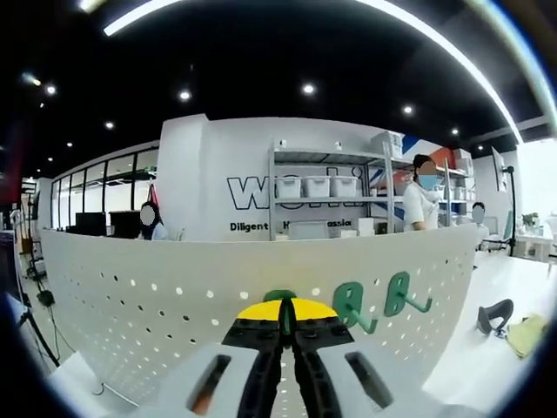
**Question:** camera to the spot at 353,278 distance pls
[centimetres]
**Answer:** Approx. 12.4 cm

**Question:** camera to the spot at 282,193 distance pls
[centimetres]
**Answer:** Approx. 201.7 cm

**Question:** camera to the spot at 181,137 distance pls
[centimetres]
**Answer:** Approx. 216.1 cm

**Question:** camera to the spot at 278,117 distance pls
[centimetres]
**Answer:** Approx. 256.0 cm

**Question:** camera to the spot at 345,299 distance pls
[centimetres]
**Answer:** Approx. 12.3 cm

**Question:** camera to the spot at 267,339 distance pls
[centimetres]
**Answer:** Approx. 6.6 cm

